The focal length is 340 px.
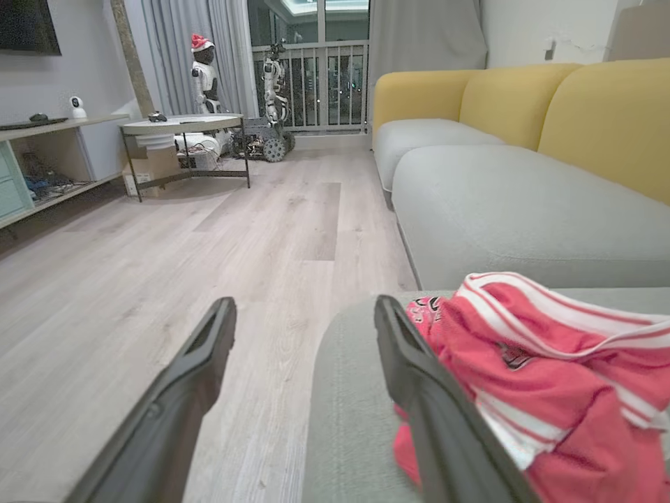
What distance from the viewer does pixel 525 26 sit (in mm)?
2291

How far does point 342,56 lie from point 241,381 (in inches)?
135.10

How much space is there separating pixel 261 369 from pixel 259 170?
2156 mm

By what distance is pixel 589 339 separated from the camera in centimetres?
26.4

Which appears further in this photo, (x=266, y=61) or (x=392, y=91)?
(x=266, y=61)

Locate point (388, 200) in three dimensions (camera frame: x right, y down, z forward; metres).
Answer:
(0.288, -0.278, 1.935)

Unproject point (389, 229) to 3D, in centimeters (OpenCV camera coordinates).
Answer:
(24.8, -10.1, 164.6)

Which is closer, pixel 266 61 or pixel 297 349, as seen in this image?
pixel 297 349

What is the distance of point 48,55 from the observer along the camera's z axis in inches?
73.15

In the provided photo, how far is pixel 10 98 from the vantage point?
168.0 centimetres

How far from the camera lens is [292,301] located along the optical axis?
3.691 ft

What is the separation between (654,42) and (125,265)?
2.191 metres

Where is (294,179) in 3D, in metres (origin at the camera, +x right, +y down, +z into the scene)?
(-0.292, -0.511, 2.478)

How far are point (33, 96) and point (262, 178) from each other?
4.755 feet

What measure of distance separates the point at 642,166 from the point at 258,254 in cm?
125.7

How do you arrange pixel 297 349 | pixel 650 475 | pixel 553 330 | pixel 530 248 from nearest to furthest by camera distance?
1. pixel 650 475
2. pixel 553 330
3. pixel 530 248
4. pixel 297 349

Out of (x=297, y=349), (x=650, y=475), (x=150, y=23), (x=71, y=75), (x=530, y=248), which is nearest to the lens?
(x=650, y=475)

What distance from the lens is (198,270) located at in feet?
4.313

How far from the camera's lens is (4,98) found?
1.650 m

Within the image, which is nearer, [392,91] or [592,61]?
[592,61]

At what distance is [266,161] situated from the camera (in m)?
3.050

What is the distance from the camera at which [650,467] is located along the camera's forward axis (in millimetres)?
221

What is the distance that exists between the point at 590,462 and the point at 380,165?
198.0 centimetres
